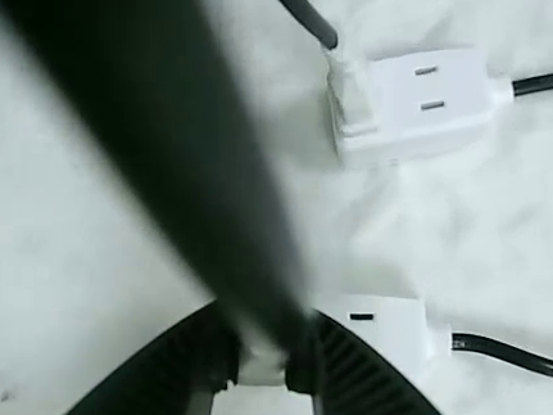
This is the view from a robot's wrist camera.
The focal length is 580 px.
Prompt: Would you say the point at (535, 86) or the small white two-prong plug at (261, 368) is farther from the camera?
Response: The point at (535, 86)

